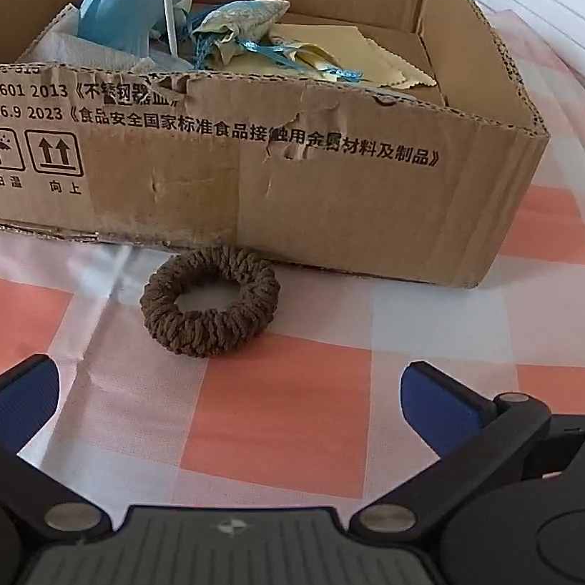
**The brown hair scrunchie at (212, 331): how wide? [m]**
approximately 0.047 m

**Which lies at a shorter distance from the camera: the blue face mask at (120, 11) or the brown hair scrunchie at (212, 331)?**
the brown hair scrunchie

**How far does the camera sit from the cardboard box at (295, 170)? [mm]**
approximately 168 mm

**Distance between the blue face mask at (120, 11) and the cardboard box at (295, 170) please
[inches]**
approximately 5.1 in

